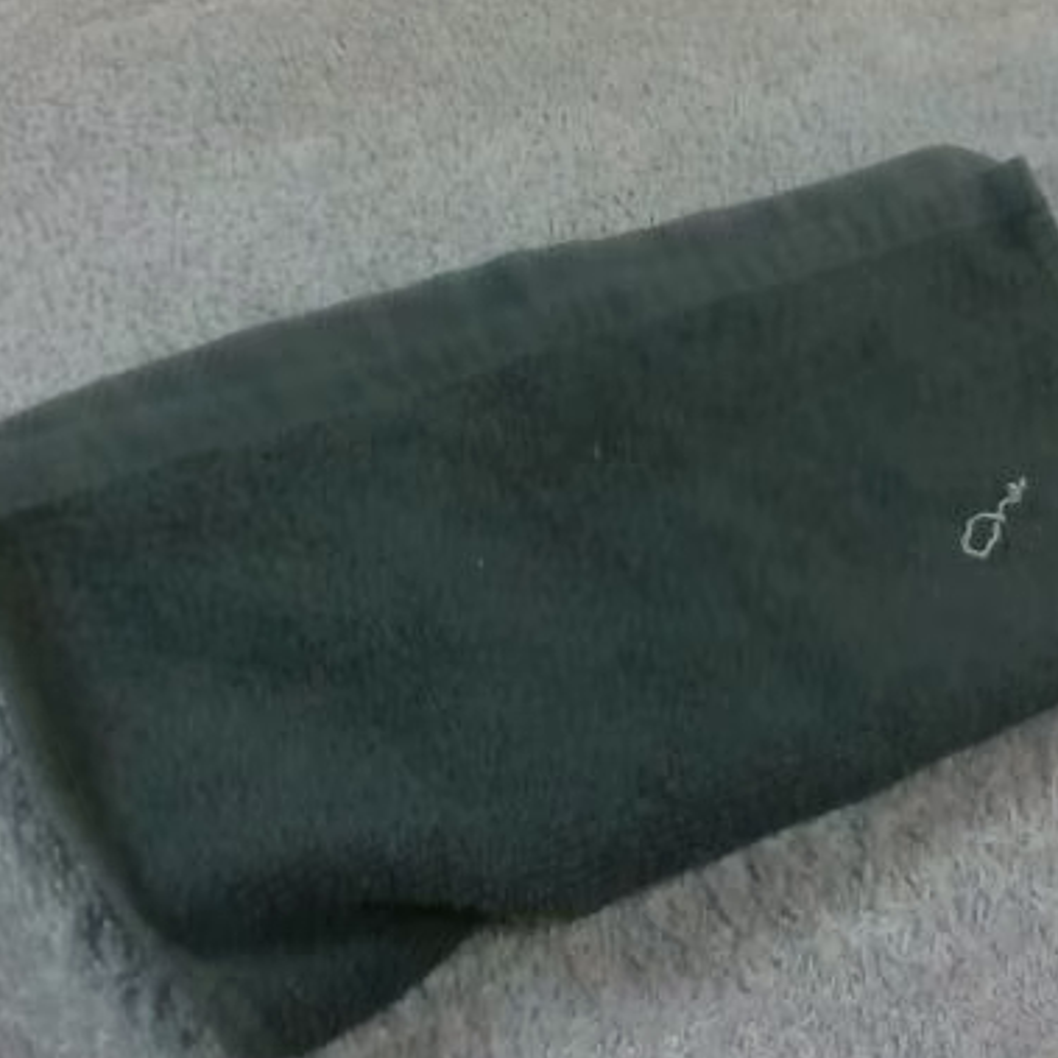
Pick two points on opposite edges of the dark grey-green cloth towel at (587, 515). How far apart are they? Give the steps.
Real size: about 13.3 cm
Edges: (475, 270), (737, 844)
Size in the image = sqrt((737 - 475)^2 + (844 - 270)^2) = 631 px
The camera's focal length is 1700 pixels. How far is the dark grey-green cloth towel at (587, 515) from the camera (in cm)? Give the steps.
Distance = focal length * real size / size in the image = 1700 * 13.3 / 631 = 35.8 cm
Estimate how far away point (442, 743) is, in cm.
31.7
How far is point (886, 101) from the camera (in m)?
0.439
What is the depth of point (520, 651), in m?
0.328
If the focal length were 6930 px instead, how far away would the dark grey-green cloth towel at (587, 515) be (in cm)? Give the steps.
Distance = focal length * real size / size in the image = 6930 * 13.3 / 631 = 146.1 cm
